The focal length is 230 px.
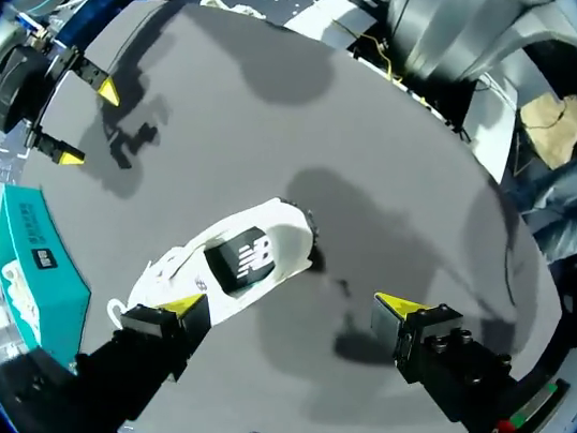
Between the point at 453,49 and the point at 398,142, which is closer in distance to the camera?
the point at 398,142

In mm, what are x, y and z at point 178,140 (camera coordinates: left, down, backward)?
(164, -111, -295)

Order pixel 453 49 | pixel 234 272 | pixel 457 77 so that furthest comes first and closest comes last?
pixel 457 77 → pixel 453 49 → pixel 234 272

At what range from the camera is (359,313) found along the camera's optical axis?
27.0 cm

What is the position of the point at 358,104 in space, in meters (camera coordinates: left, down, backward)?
(-0.097, -0.158, -0.280)

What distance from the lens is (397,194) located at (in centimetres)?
27.2

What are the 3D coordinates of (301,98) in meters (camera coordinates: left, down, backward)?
(-0.017, -0.165, -0.286)

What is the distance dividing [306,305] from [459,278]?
0.767ft

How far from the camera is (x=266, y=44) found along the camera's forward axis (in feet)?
0.962

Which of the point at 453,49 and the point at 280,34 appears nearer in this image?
the point at 280,34

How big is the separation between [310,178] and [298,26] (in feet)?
1.926

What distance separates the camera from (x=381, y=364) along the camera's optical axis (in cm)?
26.4

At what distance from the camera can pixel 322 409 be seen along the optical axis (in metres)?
0.266

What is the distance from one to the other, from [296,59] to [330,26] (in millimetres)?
427

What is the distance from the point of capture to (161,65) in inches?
12.02

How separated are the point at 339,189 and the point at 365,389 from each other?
0.310 metres

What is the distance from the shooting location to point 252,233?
0.807 feet

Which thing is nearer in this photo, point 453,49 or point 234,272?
point 234,272

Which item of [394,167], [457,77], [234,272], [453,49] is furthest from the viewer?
[457,77]

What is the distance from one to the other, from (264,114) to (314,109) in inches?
2.72

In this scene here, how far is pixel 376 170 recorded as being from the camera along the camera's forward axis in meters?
0.275

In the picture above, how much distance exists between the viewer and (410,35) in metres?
0.390

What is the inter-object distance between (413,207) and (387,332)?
0.230m
